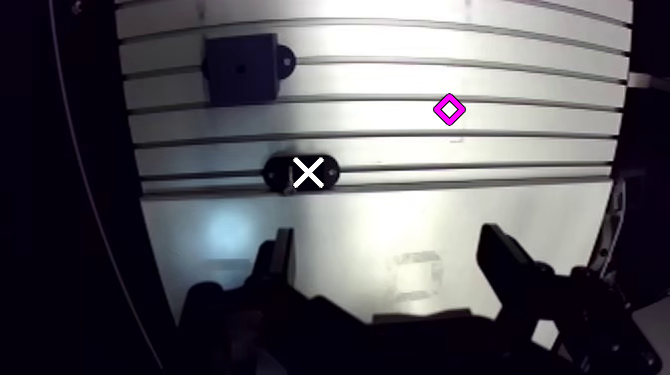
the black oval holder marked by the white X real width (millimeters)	51
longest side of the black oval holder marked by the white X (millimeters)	106
